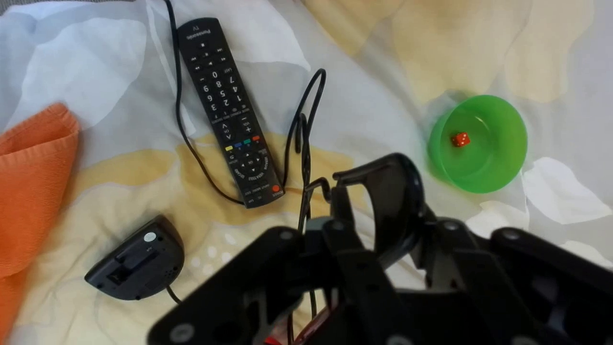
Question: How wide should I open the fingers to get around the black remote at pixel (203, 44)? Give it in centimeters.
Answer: 5 centimeters.

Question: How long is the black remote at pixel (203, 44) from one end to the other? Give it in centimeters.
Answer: 21 centimeters.

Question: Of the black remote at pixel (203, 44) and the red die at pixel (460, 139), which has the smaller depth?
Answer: The black remote.

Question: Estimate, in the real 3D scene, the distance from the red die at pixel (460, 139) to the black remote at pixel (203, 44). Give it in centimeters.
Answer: 32 centimeters.

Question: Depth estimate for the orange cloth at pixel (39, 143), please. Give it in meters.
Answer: 0.36 meters.

